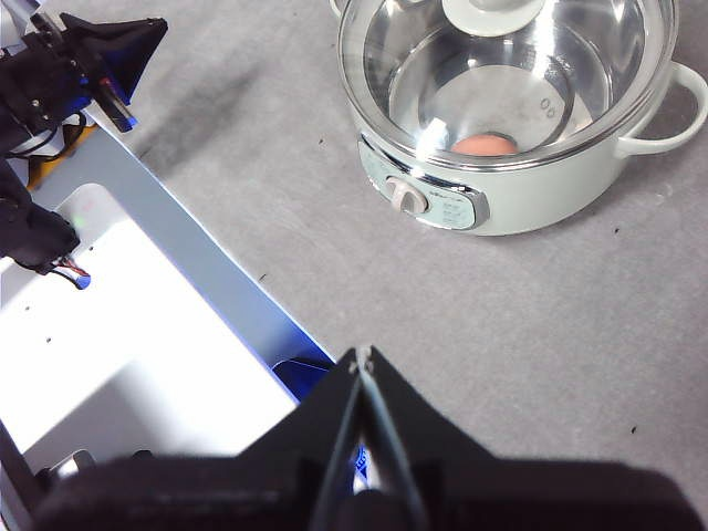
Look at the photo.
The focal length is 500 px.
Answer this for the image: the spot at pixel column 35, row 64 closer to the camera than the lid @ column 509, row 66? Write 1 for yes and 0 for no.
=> 1
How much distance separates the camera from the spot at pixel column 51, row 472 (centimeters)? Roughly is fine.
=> 45 centimeters.
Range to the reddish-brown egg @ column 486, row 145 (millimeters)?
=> 452 millimeters.
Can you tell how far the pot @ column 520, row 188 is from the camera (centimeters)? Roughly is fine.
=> 35 centimeters.
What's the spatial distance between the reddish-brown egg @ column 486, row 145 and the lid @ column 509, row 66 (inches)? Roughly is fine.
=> 3 inches.
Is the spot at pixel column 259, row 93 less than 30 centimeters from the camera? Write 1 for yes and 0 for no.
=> 0
